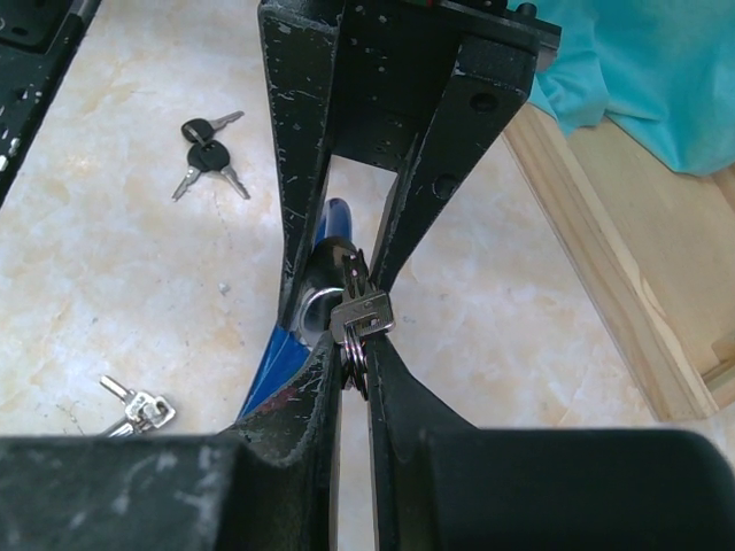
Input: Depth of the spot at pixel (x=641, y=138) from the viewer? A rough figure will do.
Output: 0.51 meters
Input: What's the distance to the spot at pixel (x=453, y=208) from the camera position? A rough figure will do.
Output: 0.44 meters
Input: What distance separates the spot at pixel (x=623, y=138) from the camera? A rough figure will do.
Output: 0.51 meters
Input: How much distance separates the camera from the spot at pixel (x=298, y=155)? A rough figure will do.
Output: 0.16 meters
